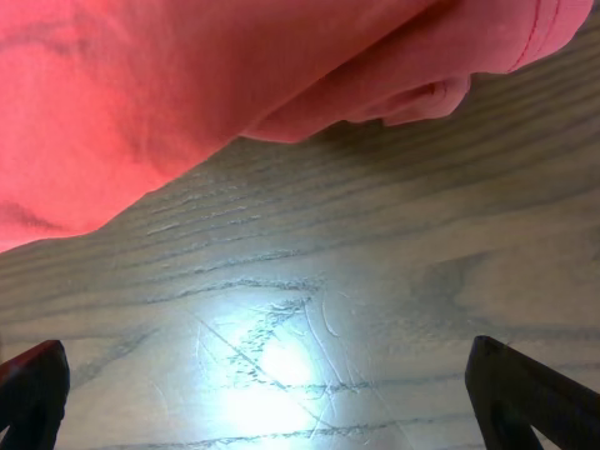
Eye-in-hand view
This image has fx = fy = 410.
Estimate the straight-line distance from the gripper tips to the red cloth at (51, 101). -> roughly 16.1 cm
